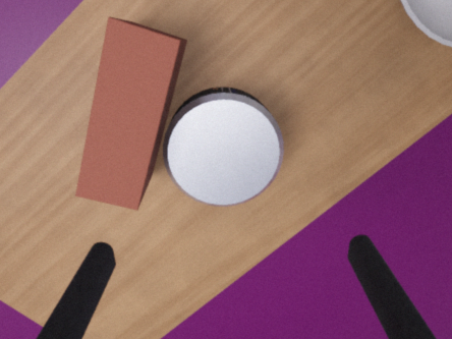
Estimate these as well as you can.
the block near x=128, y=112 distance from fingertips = 10.0 centimeters.
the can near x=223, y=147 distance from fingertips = 9.1 centimeters.
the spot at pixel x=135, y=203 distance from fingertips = 9.1 centimeters.
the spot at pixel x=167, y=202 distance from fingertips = 14.0 centimeters.
